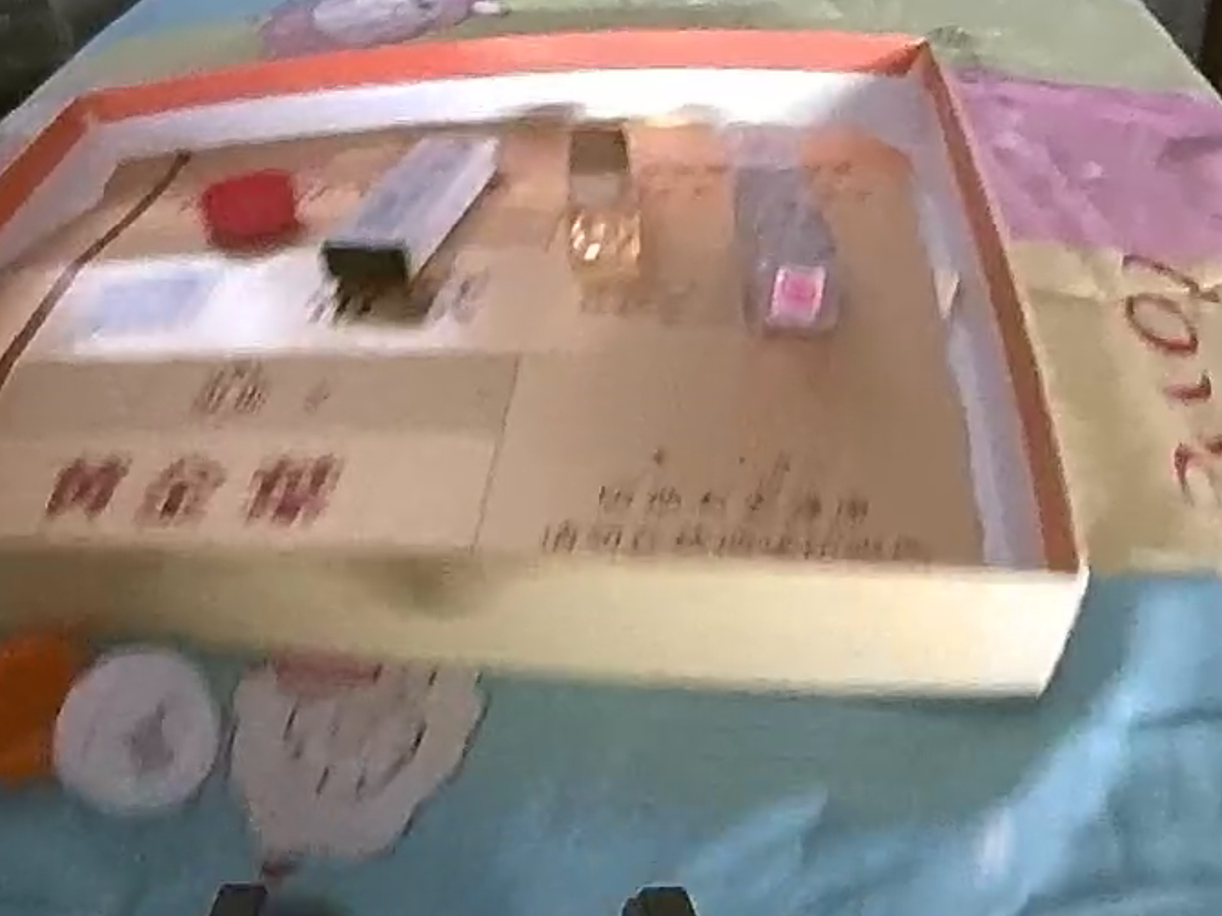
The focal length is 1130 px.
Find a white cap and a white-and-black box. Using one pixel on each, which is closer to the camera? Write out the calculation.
White cap: pixel (137, 731), depth ≈ 20.3 cm
White-and-black box: pixel (412, 210), depth ≈ 28.9 cm
Compare the depths: 20.3 < 28.9
Answer: white cap
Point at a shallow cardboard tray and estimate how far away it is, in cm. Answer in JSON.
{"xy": [447, 616], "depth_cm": 19.7}
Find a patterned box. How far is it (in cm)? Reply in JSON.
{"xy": [787, 255], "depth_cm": 24.1}
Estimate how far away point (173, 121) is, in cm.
36.9
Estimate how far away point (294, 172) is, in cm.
34.8
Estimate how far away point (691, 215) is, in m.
0.29
